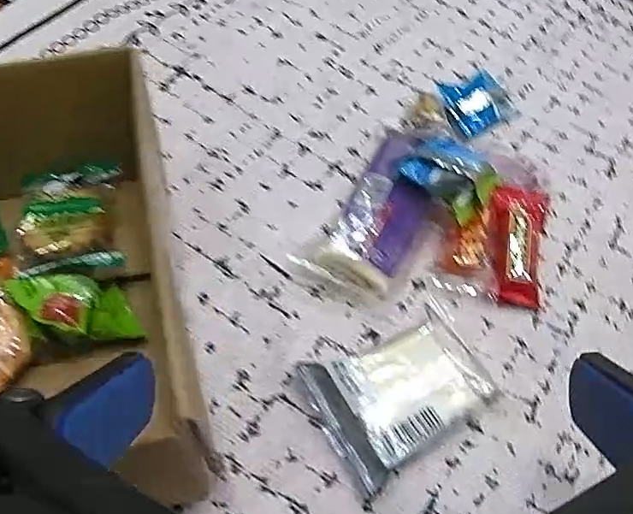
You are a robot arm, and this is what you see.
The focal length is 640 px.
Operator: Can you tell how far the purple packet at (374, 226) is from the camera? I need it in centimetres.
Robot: 32 centimetres
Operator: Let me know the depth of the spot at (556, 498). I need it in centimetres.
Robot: 26 centimetres
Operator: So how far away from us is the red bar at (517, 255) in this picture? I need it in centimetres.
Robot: 32 centimetres
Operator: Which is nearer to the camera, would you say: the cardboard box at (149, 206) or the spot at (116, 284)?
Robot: the cardboard box at (149, 206)
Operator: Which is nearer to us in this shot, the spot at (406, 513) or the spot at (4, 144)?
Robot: the spot at (406, 513)
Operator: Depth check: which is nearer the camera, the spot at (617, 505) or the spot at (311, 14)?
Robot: the spot at (617, 505)
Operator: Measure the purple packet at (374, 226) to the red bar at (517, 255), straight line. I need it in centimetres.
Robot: 8 centimetres
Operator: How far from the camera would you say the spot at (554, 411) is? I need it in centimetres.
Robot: 28 centimetres
